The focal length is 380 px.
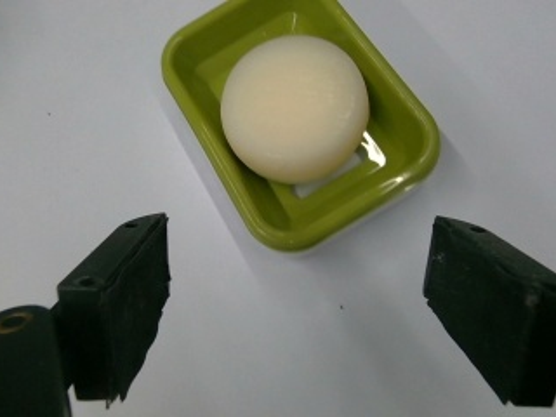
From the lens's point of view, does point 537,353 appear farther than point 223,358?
No

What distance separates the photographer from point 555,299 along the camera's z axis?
0.214 ft

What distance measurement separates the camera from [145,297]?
3.16 inches

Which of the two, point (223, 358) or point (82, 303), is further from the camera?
point (223, 358)

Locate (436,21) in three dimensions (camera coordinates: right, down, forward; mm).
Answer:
(88, -103, 212)

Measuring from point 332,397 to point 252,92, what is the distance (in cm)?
14.3

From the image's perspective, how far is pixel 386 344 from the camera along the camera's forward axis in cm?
17.7

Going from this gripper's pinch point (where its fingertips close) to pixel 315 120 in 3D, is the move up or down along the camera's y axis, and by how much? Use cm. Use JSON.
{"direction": "up", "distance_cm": 4.3}

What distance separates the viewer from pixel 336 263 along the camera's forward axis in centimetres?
18.8

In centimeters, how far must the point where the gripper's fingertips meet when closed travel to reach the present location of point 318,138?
6.0

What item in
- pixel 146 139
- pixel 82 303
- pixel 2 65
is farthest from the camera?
pixel 2 65

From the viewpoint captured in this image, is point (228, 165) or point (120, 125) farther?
point (120, 125)

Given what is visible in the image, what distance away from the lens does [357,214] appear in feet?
0.53

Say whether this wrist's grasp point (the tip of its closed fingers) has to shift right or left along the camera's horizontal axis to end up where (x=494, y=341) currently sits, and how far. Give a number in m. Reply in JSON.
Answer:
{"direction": "right", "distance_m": 0.039}

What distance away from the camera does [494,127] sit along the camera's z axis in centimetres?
19.5

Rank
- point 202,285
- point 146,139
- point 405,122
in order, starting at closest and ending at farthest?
point 405,122 → point 202,285 → point 146,139

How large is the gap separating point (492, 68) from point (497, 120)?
0.097 feet

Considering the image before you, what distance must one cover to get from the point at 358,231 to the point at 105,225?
139 millimetres

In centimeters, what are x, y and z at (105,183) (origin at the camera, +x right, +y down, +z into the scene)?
(-10.0, -1.5, 21.4)

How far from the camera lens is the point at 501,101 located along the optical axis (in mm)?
197

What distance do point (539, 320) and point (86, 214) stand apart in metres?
0.21

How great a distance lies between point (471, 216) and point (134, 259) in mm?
165

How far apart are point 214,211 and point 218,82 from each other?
7.3 centimetres

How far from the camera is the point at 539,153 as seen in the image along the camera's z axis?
18.9 cm

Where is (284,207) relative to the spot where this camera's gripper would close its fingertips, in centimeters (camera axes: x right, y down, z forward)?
(-0.1, -0.7, 7.8)

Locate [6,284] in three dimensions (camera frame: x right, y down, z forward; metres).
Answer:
(-0.156, 0.043, 0.208)

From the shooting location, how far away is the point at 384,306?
18.1 centimetres
